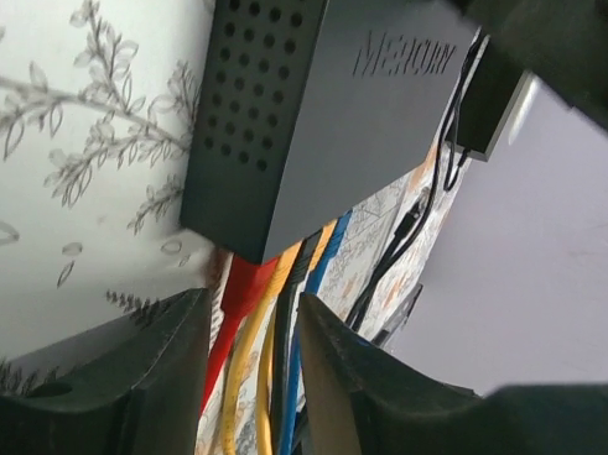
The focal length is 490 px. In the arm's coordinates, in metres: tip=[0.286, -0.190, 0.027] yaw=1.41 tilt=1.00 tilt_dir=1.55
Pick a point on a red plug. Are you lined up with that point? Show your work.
Red plug: pixel (247, 283)
Spot straight below the gripper: (236, 293)
Error right in the picture ≈ 0.004 m
Error up in the picture ≈ 0.002 m
Picture right, in the arm's axes = (cos(yaw), sin(yaw)) = (cos(1.41), sin(1.41)) = (0.160, 0.987)
Picture up, in the arm's axes = (-sin(yaw), cos(yaw)) = (-0.987, 0.160)
Move = error right * picture right + error up * picture up = 0.004 * (0.160, 0.987) + 0.002 * (-0.987, 0.160) = (-0.001, 0.004) m
Target = tip + move = (0.286, -0.190) + (-0.001, 0.004) = (0.285, -0.186) m
Distance to move = sqrt((-0.001)^2 + 0.004^2) = 0.004 m
Lined up (within 0.02 m)? 0.004 < 0.02, so yes
